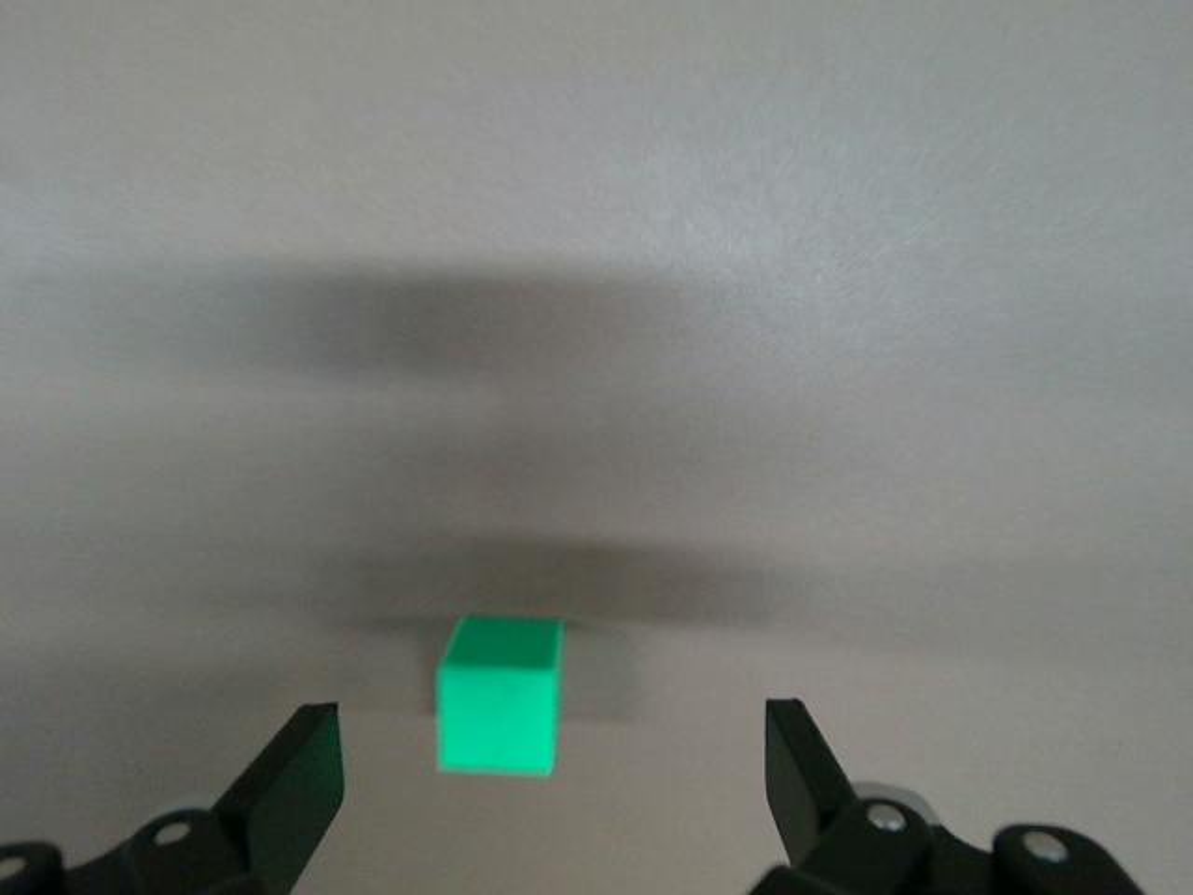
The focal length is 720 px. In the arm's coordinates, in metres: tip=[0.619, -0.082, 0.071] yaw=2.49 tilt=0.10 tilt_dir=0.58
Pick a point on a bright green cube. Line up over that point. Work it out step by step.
Bright green cube: at (504, 662)
Going straight down, the gripper lands at: (573, 586)
Gap right in the picture ≈ -0.020 m
Gap up in the picture ≈ -0.014 m
Picture right, in the arm's axes = (cos(yaw), sin(yaw)) = (cos(2.49), sin(2.49)) = (-0.795, 0.606)
Picture up, in the arm's axes = (-sin(yaw), cos(yaw)) = (-0.606, -0.795)
Move = gap right * picture right + gap up * picture up = -0.020 * (-0.795, 0.606) + (-0.014) * (-0.606, -0.795) = (0.024, -0.001) m
Goal = tip + move = (0.619, -0.082) + (0.024, -0.001) = (0.643, -0.083) m
Length of the move = sqrt(0.024^2 + (-0.001)^2) = 0.024 m
Already lined up (within 0.02 m)? 0.024 >= 0.02, so no
